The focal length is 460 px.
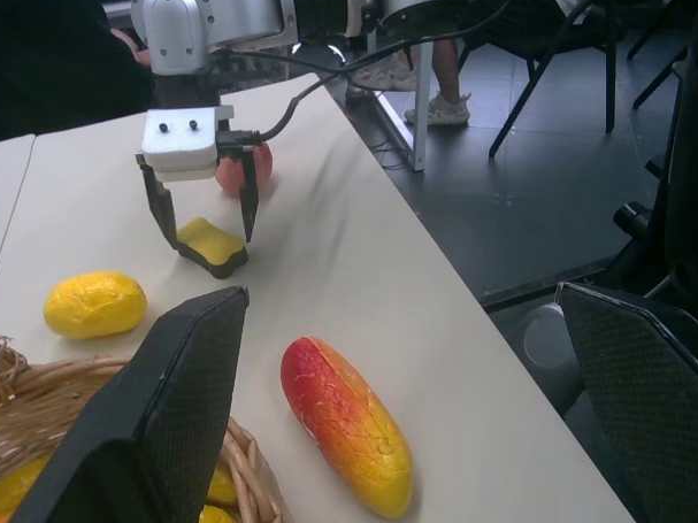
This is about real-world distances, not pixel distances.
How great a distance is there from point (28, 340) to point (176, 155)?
0.211m

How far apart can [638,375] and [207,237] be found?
398 mm

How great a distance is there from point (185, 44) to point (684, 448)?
34.7 centimetres

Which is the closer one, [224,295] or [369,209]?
[224,295]

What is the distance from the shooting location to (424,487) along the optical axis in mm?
280

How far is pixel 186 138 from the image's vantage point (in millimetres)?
314

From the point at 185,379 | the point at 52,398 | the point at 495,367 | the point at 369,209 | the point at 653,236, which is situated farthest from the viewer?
the point at 653,236

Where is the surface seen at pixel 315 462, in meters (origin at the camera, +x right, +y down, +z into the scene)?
(-0.022, 0.133, 0.299)

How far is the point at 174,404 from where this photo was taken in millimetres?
63

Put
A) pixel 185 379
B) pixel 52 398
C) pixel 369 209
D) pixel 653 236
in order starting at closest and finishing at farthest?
1. pixel 185 379
2. pixel 52 398
3. pixel 369 209
4. pixel 653 236

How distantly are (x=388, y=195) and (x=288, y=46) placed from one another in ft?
0.615

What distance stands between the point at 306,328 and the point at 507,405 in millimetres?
160

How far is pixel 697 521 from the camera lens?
0.207 feet

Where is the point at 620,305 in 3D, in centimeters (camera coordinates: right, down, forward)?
(4.8, 0.8, 8.0)

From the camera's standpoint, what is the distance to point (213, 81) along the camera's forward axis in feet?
1.120

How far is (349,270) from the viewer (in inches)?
16.19

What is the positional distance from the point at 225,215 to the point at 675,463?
0.457 metres

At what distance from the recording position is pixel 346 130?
59.1 centimetres

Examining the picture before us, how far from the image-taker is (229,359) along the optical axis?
87 millimetres

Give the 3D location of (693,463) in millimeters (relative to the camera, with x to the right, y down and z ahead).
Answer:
(48, 29, 63)

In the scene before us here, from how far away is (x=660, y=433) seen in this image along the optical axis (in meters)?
0.069

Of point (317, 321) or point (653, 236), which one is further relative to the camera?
point (653, 236)

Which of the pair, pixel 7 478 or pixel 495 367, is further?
pixel 495 367
